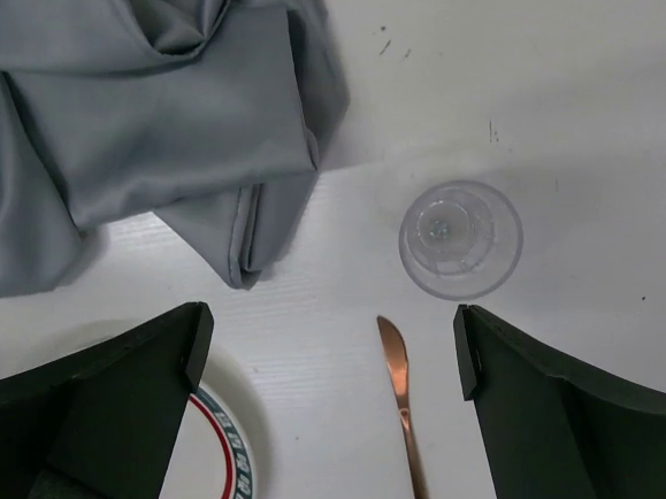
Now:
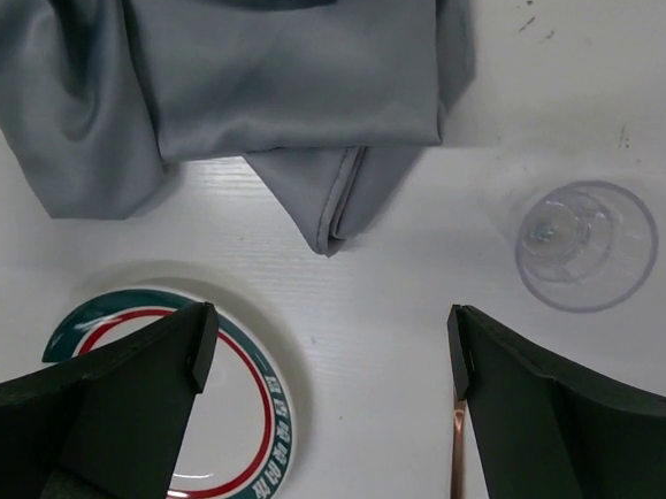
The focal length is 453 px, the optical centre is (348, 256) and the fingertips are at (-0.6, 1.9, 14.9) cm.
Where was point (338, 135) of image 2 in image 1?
[226, 178]
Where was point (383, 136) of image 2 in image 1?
[265, 172]
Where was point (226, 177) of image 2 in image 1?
[143, 233]
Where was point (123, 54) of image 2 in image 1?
[20, 139]
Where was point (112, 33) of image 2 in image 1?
[5, 121]
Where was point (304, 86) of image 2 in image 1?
[189, 140]
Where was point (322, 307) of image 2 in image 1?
[256, 337]
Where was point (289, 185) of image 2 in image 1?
[196, 231]
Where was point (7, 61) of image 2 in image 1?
out of view
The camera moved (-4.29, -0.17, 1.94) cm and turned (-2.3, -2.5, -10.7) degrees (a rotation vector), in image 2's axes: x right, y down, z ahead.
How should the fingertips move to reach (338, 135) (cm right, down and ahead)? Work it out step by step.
In image 1: (226, 178)
Lens distortion: small
Without the rotation = (226, 178) rotated by (2.3, 2.5, 10.7) degrees = (264, 141)
Shift in x = 264 - 338 = -74 px
Pixels from centre = 264 - 348 = -84 px
Depth = (focal length * move right - pixels from centre * move ahead) / shift = (453 * (-4.29) - (-84) * 1.94) / (-74) = (-1943.37 - (-162.96)) / (-74) = -1780.41 / (-74) = 24.1 cm
Right of the camera = (x - centre x) * depth / focal length = (338 - 348) * 24.1 / 453 = -0.5 cm
Down from the camera = (y - centre y) * depth / focal length = (135 - 256) * 24.1 / 453 = -6.4 cm
Offset = (right, down, depth) - fingertips = (-0.5, -6.4, 24.1) - (-0.6, 1.9, 14.9) = (0.1, -8.3, 9.2) cm
Between the fingers? no
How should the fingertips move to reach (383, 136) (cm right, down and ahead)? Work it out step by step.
In image 1: (265, 172)
Lens distortion: small
Without the rotation = (265, 172) rotated by (2.3, 2.5, 10.7) degrees = (303, 142)
Shift in x = 303 - 383 = -80 px
Pixels from centre = 303 - 348 = -45 px
Depth = (focal length * move right - pixels from centre * move ahead) / shift = (453 * (-4.29) - (-45) * 1.94) / (-80) = (-1943.37 - (-87.3)) / (-80) = -1856.07 / (-80) = 23.2 cm
Right of the camera = (x - centre x) * depth / focal length = (383 - 348) * 23.2 / 453 = 1.8 cm
Down from the camera = (y - centre y) * depth / focal length = (136 - 256) * 23.2 / 453 = -6.1 cm
Offset = (right, down, depth) - fingertips = (1.8, -6.1, 23.2) - (-0.6, 1.9, 14.9) = (2.4, -8.0, 8.3) cm
Between the fingers? no
